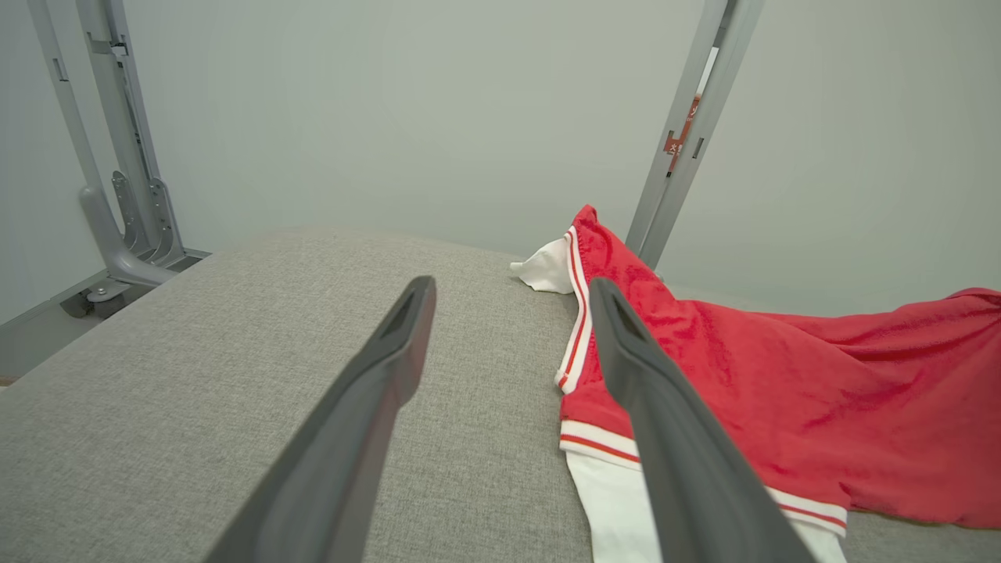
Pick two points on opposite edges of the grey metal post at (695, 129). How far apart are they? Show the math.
Real size: about 7.8 cm
Edges: (668, 119), (711, 135)
Apparent size = sqrt((711 - 668)^2 + (135 - 119)^2) = 46 px
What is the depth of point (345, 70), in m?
0.645
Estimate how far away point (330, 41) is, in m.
0.624
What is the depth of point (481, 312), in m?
0.329
